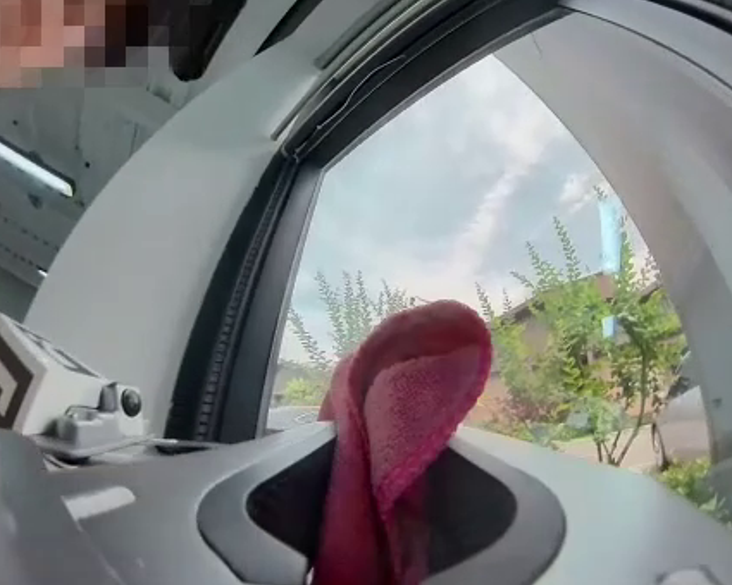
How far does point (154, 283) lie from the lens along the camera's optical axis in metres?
0.346

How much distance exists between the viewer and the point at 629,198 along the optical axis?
639 millimetres

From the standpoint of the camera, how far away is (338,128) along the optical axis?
20.42 inches

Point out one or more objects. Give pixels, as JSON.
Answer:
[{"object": "cloth", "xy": [405, 415]}]

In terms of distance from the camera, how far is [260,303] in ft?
1.396

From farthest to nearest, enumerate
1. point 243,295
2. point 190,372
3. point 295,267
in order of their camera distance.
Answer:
point 295,267 → point 243,295 → point 190,372

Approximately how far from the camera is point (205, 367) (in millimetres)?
349

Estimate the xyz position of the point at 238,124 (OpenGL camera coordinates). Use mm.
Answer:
(-314, 403, -545)

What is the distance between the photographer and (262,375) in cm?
38.6

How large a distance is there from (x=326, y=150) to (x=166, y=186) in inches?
13.95

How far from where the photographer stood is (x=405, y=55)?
0.364 metres

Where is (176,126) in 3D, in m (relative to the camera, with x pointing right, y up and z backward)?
(-0.393, 0.337, -0.426)

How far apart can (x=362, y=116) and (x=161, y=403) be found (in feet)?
2.060

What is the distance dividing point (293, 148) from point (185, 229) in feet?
1.074

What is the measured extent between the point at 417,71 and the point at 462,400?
56.5 centimetres

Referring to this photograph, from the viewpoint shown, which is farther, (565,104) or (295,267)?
(565,104)

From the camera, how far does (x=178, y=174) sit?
0.414 metres

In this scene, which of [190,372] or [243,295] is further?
[243,295]
